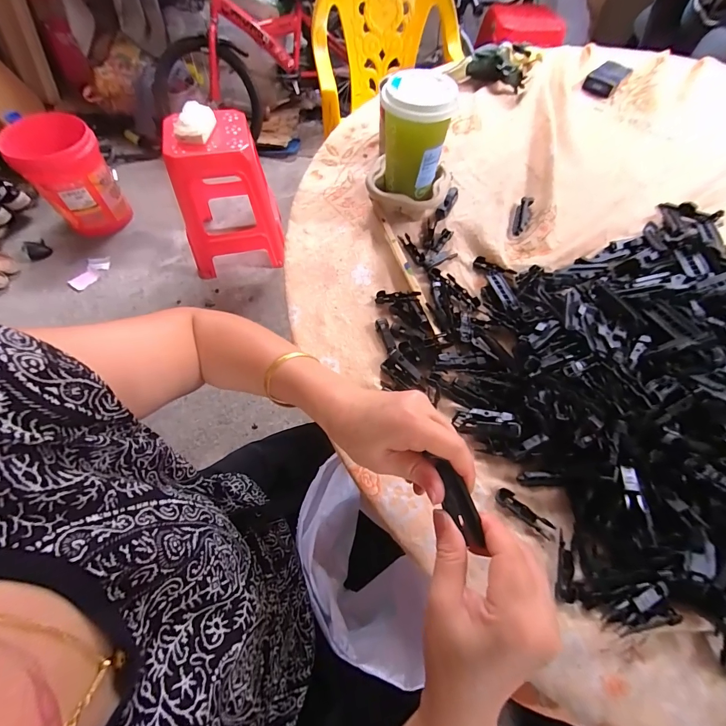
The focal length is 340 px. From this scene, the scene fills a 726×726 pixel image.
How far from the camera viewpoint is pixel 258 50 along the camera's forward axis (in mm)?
1726

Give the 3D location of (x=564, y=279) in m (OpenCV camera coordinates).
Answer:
(0.251, -0.104, 0.428)

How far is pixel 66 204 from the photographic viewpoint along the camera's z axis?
1321mm

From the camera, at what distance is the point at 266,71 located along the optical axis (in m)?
1.82

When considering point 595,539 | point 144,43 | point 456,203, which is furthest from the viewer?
point 144,43

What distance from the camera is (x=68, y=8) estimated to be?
1.38m

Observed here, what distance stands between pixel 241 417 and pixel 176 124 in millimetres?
933

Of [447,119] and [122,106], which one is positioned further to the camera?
[122,106]

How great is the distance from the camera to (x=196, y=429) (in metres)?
1.12

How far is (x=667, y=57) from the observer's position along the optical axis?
716 mm

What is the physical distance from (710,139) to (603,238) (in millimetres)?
344

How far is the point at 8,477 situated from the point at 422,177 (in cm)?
47.4

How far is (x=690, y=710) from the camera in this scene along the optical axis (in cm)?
24.8

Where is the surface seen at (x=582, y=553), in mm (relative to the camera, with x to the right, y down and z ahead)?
(187, 163, 292)

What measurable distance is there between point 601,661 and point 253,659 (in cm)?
27.3

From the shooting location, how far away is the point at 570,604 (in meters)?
0.28

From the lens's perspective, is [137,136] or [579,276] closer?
[579,276]

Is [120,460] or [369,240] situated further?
[369,240]

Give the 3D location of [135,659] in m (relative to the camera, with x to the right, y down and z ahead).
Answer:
(-0.133, 0.174, 0.201)

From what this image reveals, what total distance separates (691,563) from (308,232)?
0.52 meters

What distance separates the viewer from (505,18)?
1.58 m

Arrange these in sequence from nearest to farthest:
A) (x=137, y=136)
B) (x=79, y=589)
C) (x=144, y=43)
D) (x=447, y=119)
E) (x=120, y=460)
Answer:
(x=79, y=589), (x=120, y=460), (x=447, y=119), (x=144, y=43), (x=137, y=136)

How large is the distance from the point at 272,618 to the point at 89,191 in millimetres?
1613
